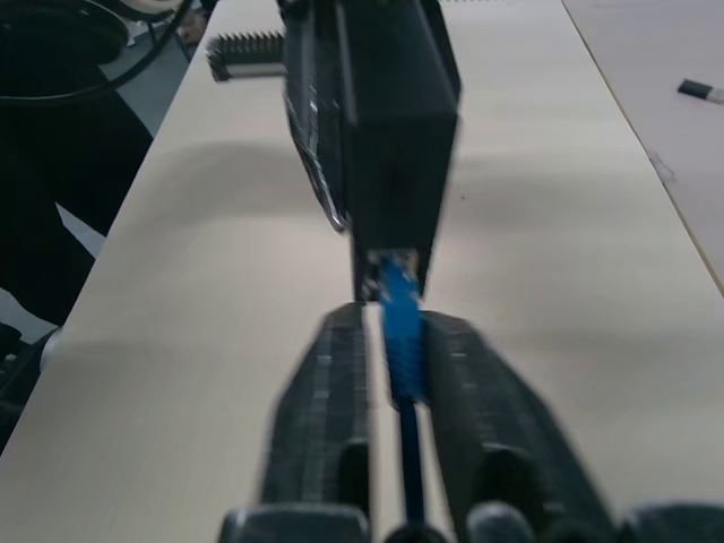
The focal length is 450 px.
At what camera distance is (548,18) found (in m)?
0.434

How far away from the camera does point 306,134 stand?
10.8 centimetres

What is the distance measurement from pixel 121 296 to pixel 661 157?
0.366 m

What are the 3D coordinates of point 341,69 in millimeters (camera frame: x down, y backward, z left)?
(-34, -76, 3)

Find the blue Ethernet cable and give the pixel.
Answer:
[398, 329]

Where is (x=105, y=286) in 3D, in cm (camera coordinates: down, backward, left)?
(1.0, -27.3, 15.4)

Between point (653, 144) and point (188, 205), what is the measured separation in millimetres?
332

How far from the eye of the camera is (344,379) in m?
0.070

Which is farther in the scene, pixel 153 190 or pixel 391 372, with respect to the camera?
pixel 153 190

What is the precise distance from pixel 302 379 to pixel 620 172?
304mm

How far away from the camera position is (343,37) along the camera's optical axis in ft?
0.255

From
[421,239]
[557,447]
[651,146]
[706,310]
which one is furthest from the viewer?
[651,146]

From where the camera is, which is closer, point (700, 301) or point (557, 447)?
point (557, 447)

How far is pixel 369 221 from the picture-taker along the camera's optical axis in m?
0.083

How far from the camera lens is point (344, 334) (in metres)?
0.085

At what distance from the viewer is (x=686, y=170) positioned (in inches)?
11.69

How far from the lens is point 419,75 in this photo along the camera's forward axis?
0.072 metres
